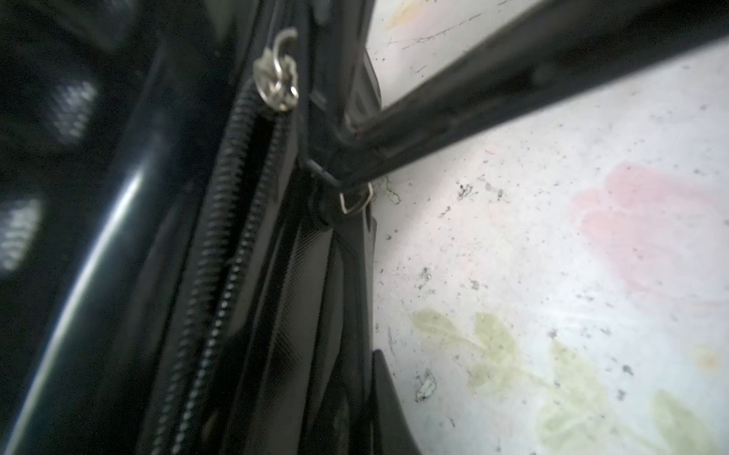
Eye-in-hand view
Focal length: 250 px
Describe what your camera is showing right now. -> The left side is filled with dark, shiny black material that has a zipper running along it. On the right is a pale surface with a faded floral print and scattered dark specks. A black bar or strap crosses the upper part of the view.
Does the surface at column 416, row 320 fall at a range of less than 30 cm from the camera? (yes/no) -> Yes.
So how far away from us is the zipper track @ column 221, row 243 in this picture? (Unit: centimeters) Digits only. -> 6.1
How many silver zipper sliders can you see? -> I can see one silver zipper slider.
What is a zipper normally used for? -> A zipper is normally used to join two edges of material so that an opening can be closed and reopened.
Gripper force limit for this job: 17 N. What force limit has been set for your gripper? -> The gripper force limit is set to 17 N.
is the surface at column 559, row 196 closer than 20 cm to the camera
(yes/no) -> Yes.
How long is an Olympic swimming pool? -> 50 metres
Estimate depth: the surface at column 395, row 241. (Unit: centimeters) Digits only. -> 16.8
